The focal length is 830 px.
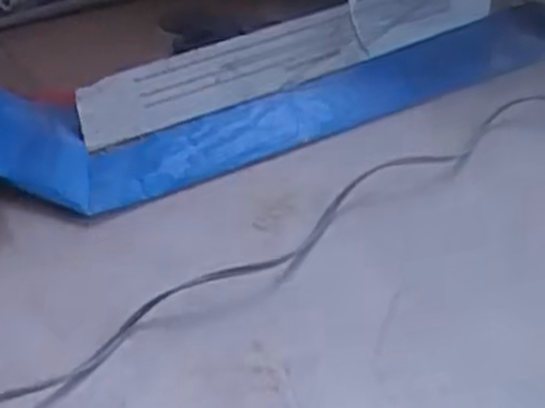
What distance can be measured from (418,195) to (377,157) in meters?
0.057

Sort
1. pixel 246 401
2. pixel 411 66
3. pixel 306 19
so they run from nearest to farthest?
1. pixel 246 401
2. pixel 306 19
3. pixel 411 66

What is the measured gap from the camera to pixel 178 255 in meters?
0.745

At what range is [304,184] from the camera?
0.815 meters

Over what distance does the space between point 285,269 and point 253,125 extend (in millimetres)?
203

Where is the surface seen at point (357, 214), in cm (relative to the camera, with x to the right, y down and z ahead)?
(8.2, 1.0, 79.7)

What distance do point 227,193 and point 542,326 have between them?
12.25 inches

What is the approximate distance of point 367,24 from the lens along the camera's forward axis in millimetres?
952

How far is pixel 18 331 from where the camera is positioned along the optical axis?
0.671 meters

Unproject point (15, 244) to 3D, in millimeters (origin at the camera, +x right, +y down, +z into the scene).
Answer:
(-232, 37, 744)

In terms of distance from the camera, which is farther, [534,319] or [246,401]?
[534,319]

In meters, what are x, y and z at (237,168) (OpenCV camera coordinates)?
(-0.036, -0.036, 0.838)

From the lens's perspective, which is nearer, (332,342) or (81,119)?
(332,342)

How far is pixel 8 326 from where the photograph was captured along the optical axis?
676 mm

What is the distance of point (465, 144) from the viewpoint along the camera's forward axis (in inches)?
34.17

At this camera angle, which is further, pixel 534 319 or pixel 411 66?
pixel 411 66

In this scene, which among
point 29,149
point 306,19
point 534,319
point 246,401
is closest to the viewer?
point 246,401

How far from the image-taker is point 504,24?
1.043 meters

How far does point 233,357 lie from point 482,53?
1.848 feet

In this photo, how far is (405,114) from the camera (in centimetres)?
88.8

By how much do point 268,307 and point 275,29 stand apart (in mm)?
354

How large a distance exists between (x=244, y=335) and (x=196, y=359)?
0.045 meters

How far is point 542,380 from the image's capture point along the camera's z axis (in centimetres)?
64.4
